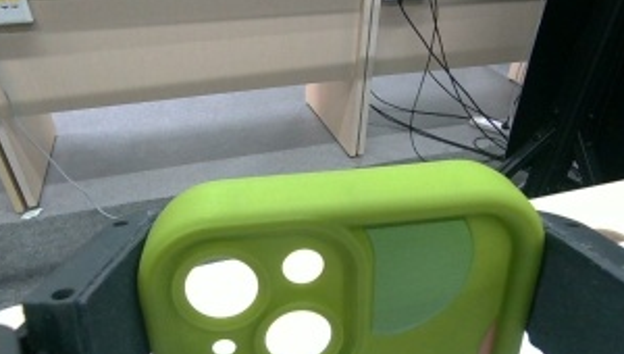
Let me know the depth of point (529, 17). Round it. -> I'd say 168 cm.
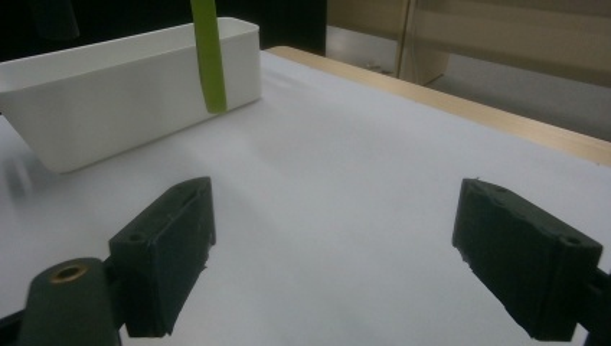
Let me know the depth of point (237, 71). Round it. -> I'd say 39 cm.
